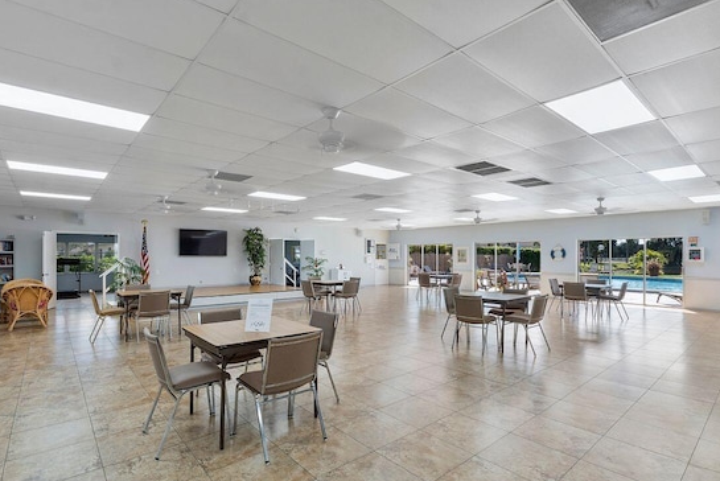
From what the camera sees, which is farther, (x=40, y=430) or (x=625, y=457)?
(x=40, y=430)

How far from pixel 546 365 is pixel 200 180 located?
5.91m

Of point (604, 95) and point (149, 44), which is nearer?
point (149, 44)

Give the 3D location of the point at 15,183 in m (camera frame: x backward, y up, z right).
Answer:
(-6.67, 0.98, -5.93)

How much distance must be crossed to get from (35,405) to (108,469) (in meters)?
1.77

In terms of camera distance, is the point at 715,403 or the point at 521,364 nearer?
the point at 715,403

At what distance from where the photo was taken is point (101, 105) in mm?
3291

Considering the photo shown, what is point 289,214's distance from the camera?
1149 cm

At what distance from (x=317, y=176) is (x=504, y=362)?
12.6 feet

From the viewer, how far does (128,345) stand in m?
5.82

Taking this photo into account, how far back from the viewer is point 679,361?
500cm

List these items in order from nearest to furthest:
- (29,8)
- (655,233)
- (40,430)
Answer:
(29,8), (40,430), (655,233)

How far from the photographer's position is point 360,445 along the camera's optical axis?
9.00 feet

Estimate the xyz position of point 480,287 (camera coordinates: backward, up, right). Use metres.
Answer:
(-14.67, -1.84, 4.68)

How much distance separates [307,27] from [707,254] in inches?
477

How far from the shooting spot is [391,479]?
7.63 feet

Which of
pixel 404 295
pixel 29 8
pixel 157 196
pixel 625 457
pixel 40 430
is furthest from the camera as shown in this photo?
pixel 404 295

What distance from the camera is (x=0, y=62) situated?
2.59 m

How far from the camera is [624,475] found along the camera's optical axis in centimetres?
237

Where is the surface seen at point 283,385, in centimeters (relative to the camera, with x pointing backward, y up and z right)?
(-275, -106, -56)

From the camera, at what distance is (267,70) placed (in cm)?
269

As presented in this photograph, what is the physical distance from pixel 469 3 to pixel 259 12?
110cm

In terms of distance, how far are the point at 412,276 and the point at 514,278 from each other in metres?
5.25
